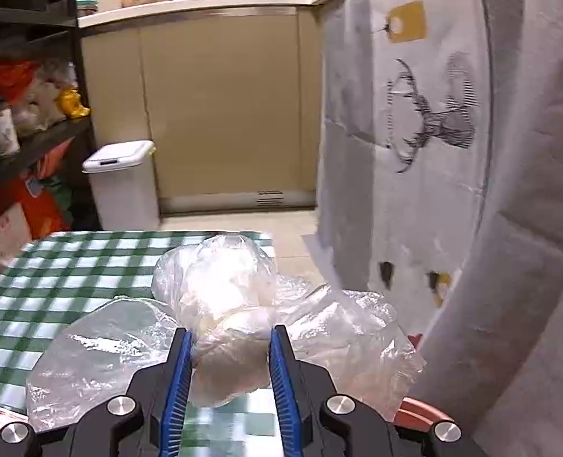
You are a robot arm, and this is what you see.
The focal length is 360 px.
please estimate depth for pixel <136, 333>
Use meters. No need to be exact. About 0.12 m
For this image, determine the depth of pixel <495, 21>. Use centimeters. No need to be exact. About 29 cm
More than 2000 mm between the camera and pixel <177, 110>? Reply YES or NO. NO
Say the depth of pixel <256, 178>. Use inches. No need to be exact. About 53 in
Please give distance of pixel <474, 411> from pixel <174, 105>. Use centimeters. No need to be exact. About 122 cm
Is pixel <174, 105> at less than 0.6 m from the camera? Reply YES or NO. NO
